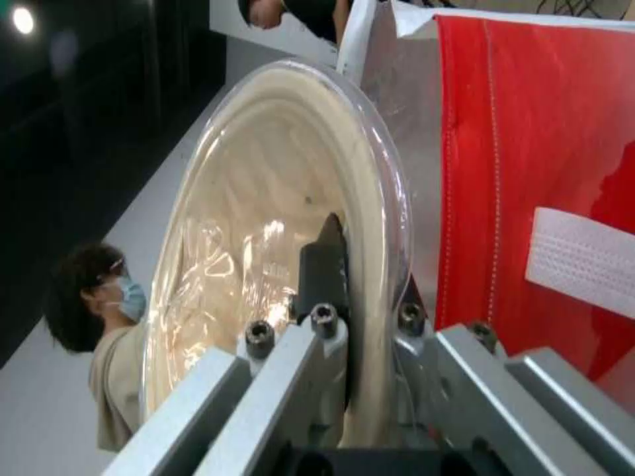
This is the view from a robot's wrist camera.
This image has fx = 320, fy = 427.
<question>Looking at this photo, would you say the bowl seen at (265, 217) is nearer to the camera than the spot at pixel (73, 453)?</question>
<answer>yep</answer>
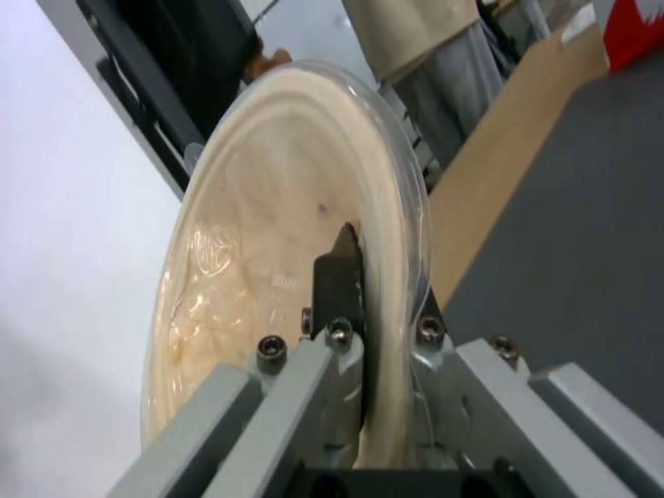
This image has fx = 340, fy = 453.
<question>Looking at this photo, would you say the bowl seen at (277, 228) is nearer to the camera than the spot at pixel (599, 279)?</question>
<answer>yep</answer>
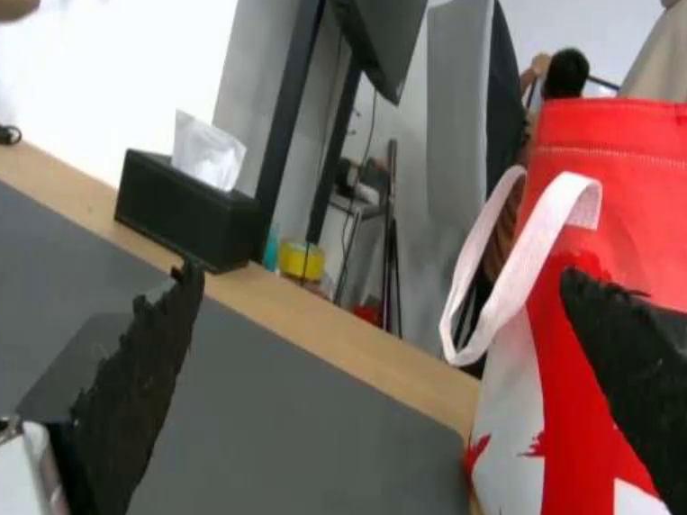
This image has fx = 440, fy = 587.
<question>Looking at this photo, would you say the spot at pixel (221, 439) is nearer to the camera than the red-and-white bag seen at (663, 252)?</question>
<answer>nope</answer>
